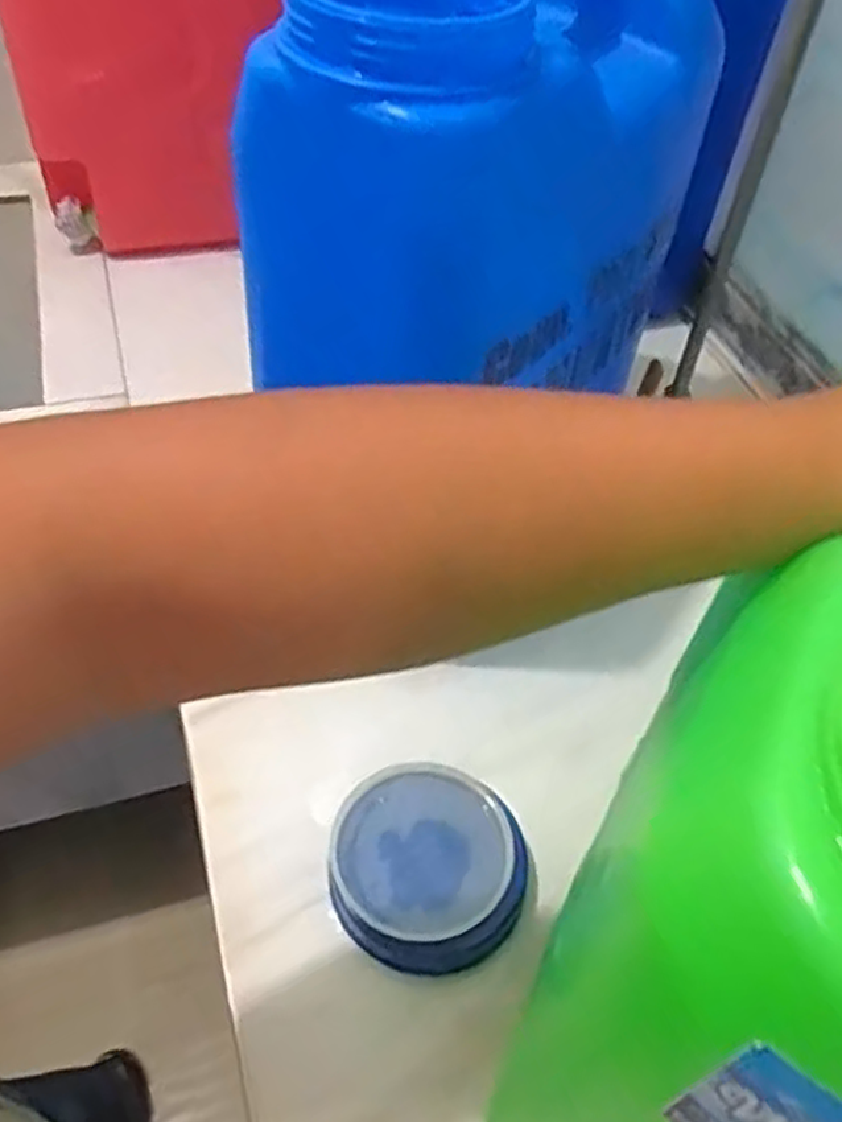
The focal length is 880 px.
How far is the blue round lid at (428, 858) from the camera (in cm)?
54.6
